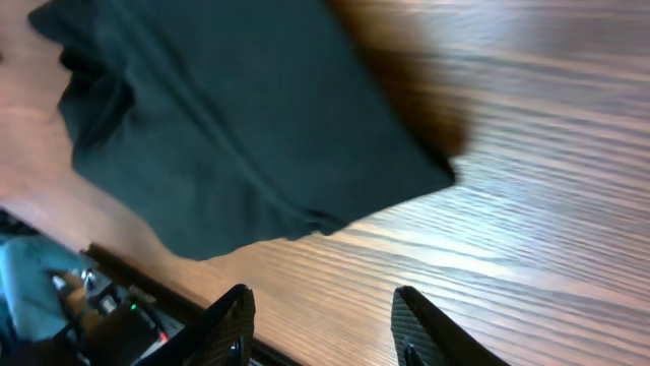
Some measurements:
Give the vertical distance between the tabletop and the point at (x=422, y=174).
Its height is 21 millimeters.
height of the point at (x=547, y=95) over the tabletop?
Its height is 0 millimeters.
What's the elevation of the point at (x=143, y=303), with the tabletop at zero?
It's 28 millimeters up.
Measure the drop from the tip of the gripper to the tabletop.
I'd estimate 92 millimeters.
